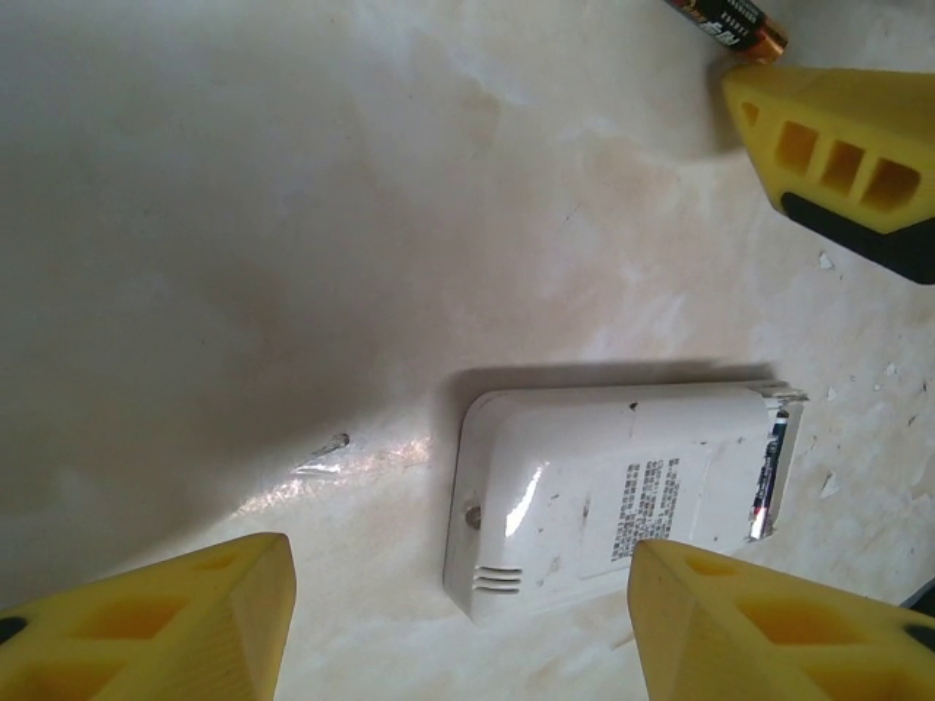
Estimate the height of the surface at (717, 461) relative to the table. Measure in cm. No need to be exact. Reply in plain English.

Measured up from the table, the surface at (717, 461) is at 2 centimetres.

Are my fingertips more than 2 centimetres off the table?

Yes

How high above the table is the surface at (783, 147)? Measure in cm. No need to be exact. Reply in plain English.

Measured up from the table, the surface at (783, 147) is at 2 centimetres.

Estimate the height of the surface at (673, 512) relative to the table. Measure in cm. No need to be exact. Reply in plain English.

The surface at (673, 512) is 2 centimetres above the table.

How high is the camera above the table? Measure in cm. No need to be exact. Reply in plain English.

The lens's height over the table is 10 centimetres.

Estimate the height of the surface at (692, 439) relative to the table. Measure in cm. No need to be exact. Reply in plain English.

Measured up from the table, the surface at (692, 439) is at 2 centimetres.

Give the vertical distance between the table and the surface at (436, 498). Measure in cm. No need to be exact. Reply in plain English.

The surface at (436, 498) is 0 centimetres above the table.

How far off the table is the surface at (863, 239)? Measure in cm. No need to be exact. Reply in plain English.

Relative to the table, the height of the surface at (863, 239) is 4 centimetres.

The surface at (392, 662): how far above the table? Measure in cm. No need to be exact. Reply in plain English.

Relative to the table, the height of the surface at (392, 662) is 0 centimetres.

